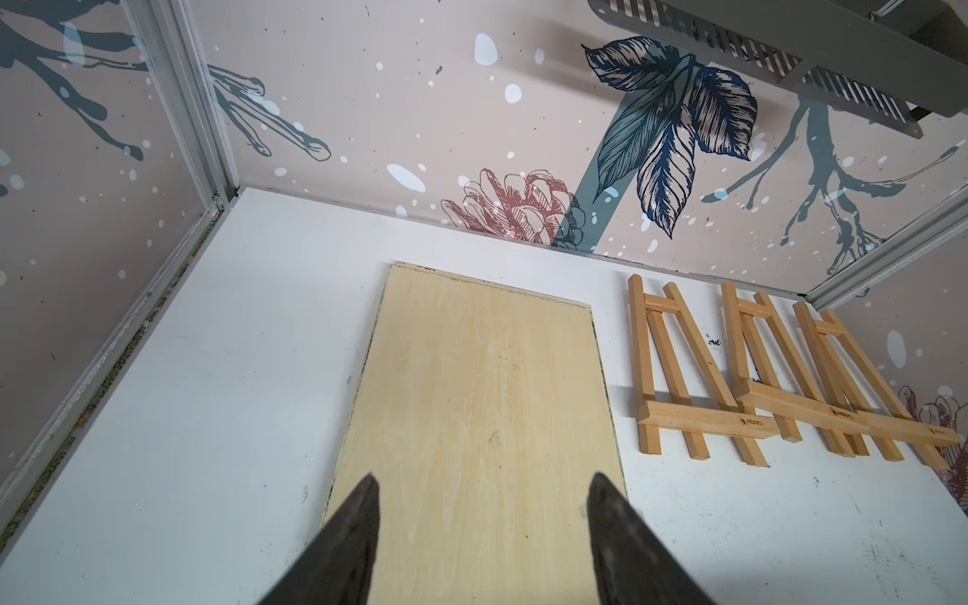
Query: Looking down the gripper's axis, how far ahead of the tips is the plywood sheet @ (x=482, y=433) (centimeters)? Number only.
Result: 19.7
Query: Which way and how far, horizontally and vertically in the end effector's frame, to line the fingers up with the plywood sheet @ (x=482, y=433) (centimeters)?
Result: right by 0.1 and down by 19.5
